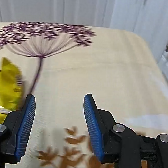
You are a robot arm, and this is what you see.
Prompt: Less than 52 centimetres between the lens and the floral tablecloth at pixel (85, 57)?
Response: Yes.

Prompt: So how far away from us is the yellow snack wrapper at pixel (9, 88) in this picture, in cm?
Response: The camera sees the yellow snack wrapper at pixel (9, 88) at a depth of 15.0 centimetres.

Prompt: Is the surface at (22, 110) further back in the scene than the surface at (5, 151)?
Response: Yes.

Prompt: depth from camera for the surface at (63, 74)
Use cm.
Response: As far as I can tell, the surface at (63, 74) is 20.2 centimetres from the camera.

Prompt: How far does the surface at (50, 64) lie from the point of view of this shot, in cm?
Response: The distance between the lens and the surface at (50, 64) is 21.1 centimetres.

